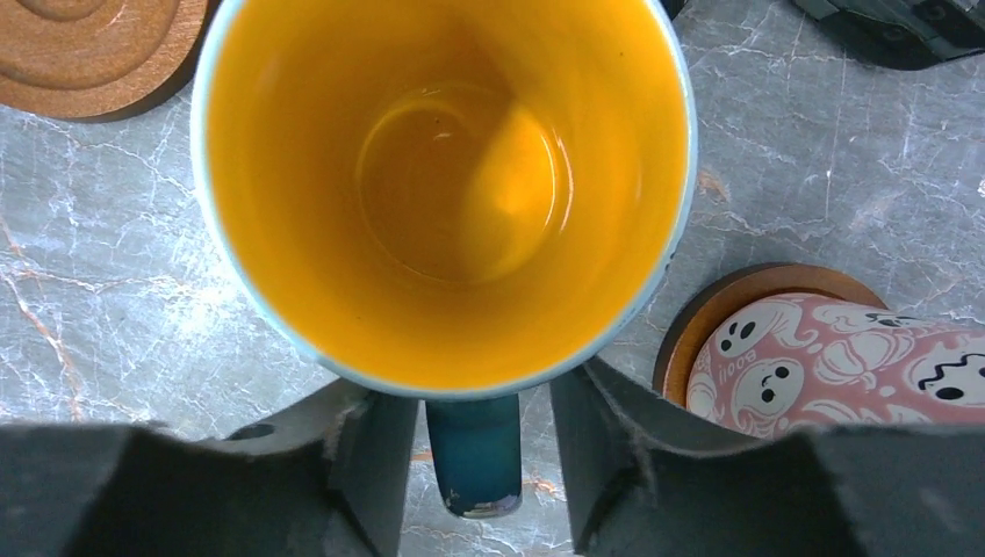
Depth-wise, along the approach, the black case at (900, 34) lies in front of the fingers by 3.9 inches.
The side of the gripper that the black case at (900, 34) is on is the right.
